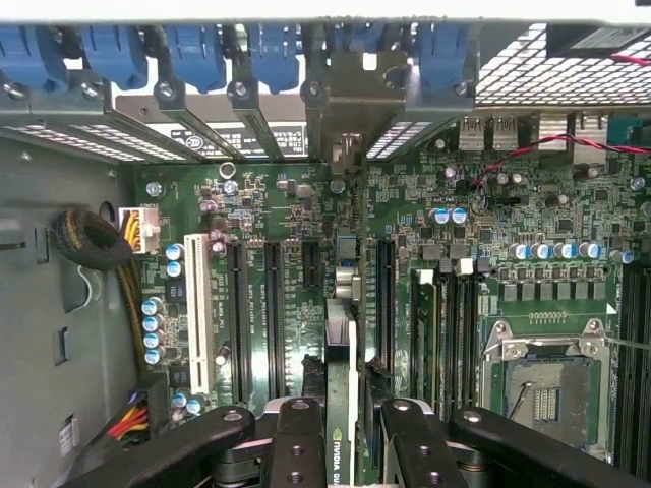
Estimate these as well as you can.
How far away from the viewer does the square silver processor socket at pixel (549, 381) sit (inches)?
9.1 in
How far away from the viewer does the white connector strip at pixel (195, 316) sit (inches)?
8.4 in
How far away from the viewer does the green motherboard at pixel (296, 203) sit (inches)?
8.7 in
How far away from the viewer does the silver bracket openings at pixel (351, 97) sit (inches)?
4.4 in
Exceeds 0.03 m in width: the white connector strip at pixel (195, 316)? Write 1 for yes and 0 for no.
0
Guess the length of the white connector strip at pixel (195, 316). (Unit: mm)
86 mm
